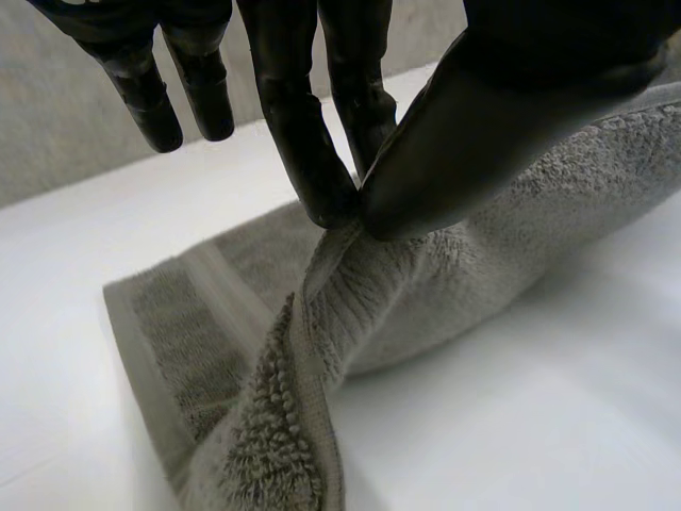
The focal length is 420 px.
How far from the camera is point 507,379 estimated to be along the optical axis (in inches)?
10.41

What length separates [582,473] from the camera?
0.218m

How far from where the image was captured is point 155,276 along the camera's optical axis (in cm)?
39.8

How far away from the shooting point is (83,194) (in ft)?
2.033

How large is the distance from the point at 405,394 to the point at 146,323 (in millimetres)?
220

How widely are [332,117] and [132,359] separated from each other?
1.824 feet

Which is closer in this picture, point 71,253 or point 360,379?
point 360,379

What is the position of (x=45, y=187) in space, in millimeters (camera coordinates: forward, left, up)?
(646, 463, 111)

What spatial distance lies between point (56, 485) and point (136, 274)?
20.5cm

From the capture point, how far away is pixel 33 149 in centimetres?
61.9

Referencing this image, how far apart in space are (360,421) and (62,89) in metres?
0.650

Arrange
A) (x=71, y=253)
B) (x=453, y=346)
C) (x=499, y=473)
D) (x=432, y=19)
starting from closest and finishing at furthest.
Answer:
(x=499, y=473)
(x=453, y=346)
(x=71, y=253)
(x=432, y=19)

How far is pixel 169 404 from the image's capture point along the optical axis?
274 mm

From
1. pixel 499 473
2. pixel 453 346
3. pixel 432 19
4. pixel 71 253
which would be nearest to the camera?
pixel 499 473

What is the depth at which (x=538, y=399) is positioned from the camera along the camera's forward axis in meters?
0.252

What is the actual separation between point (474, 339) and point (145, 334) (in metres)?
0.253

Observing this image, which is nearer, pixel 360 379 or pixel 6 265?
pixel 360 379

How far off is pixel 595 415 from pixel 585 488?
0.147 ft

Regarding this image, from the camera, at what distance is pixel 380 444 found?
241 mm

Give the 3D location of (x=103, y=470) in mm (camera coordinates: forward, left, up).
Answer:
(250, 144, -128)

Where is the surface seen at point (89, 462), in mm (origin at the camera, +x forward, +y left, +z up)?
(255, 155, -125)

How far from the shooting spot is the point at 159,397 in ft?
0.921

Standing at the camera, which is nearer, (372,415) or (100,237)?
(372,415)
